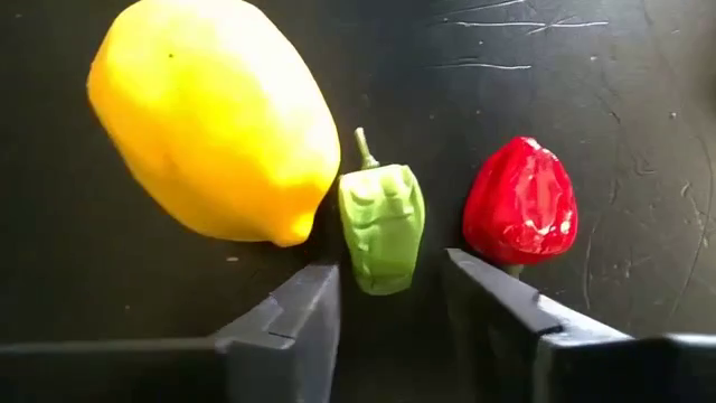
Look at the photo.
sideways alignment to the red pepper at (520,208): Right by 3.4 cm
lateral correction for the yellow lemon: Left
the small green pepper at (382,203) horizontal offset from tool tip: Left by 0.6 cm
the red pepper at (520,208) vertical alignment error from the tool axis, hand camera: Up by 1.7 cm
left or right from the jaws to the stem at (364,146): Left
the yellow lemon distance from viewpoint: 7.3 cm
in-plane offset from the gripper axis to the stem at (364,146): Left by 1.1 cm, then up by 3.1 cm
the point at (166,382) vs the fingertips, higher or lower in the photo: Lower
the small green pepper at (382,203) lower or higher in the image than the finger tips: Higher
